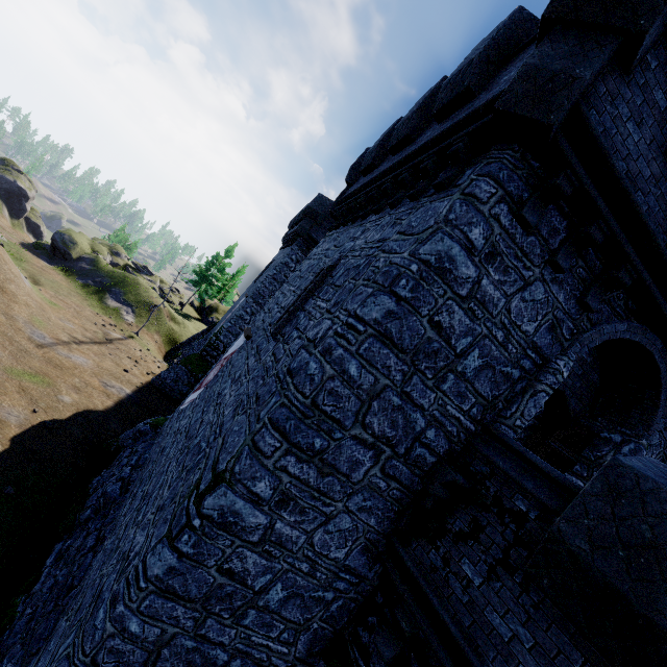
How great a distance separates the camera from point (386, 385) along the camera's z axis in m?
5.14

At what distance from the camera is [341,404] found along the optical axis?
5.02 meters

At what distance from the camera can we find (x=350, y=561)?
565 centimetres

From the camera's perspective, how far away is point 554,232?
537 cm

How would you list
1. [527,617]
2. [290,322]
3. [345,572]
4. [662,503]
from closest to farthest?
1. [662,503]
2. [527,617]
3. [345,572]
4. [290,322]

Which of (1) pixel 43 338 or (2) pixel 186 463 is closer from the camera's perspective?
(2) pixel 186 463

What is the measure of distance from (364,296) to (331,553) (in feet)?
14.0

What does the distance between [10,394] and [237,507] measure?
14113 mm

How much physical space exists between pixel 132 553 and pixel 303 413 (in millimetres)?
4054

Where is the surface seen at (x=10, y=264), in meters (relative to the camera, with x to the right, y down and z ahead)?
(-19.28, -4.14, 19.94)

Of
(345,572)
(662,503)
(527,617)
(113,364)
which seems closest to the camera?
(662,503)

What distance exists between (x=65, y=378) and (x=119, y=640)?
50.3 ft

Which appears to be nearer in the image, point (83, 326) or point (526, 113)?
point (526, 113)

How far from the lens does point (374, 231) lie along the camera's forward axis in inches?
303

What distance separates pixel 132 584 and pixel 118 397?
15.5 meters

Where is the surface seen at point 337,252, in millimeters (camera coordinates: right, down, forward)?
(104, -2299, 9492)

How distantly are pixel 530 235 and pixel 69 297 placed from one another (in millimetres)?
32156

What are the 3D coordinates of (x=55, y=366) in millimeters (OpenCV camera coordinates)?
(-13832, 1635, 16609)

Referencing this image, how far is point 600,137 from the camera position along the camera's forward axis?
4602 millimetres

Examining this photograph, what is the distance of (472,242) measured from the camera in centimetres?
503

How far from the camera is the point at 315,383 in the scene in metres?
4.95

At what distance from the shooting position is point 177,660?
519 centimetres
